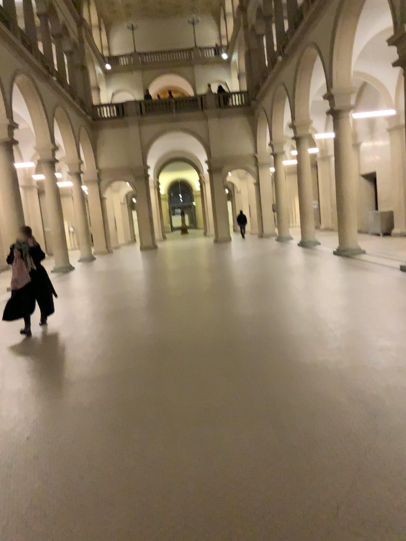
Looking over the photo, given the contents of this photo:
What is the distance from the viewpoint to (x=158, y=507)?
250cm

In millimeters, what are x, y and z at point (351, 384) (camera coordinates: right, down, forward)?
(1303, 1051, 3932)

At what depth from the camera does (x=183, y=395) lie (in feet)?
13.3

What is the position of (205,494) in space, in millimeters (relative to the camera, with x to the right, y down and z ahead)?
(18, 1318, 2574)

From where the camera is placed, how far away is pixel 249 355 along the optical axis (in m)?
4.97

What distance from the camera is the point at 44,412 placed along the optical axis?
13.0 ft

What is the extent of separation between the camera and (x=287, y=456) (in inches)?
114

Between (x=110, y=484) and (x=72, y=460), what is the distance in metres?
0.45

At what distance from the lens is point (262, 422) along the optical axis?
338 centimetres

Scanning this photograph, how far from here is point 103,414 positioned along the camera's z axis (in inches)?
149

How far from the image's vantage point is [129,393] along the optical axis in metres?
4.22

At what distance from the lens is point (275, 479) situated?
2658mm

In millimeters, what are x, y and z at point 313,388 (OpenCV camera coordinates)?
(964, 1081, 3906)

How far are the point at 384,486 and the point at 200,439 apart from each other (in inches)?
49.1
